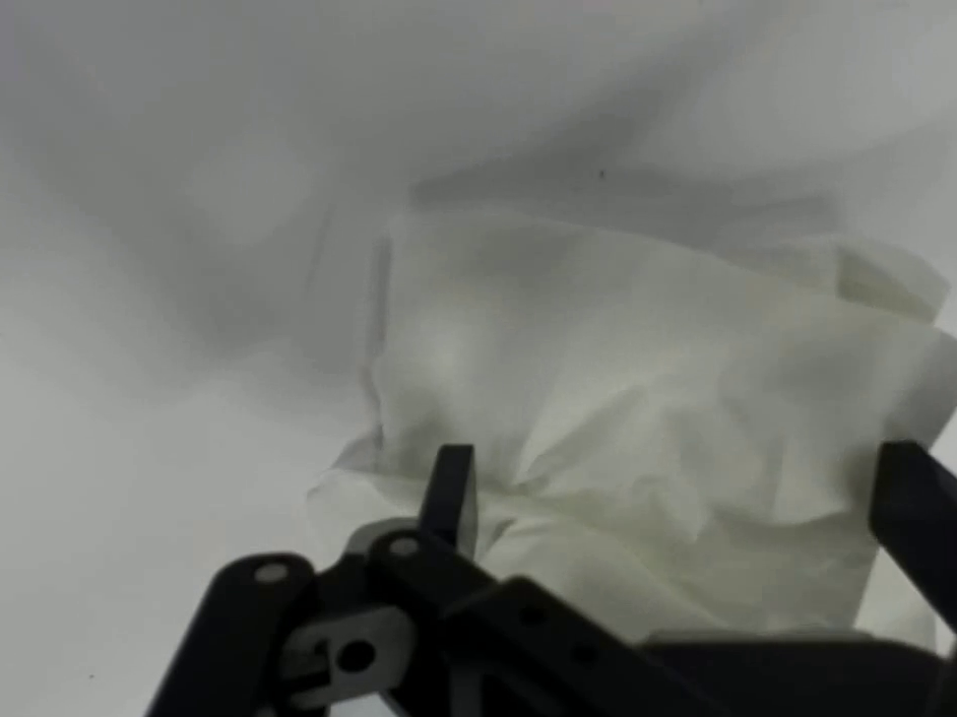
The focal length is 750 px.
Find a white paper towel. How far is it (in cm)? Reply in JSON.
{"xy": [677, 392], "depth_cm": 16.4}
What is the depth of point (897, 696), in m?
0.086
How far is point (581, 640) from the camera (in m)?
0.087
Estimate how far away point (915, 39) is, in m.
0.151
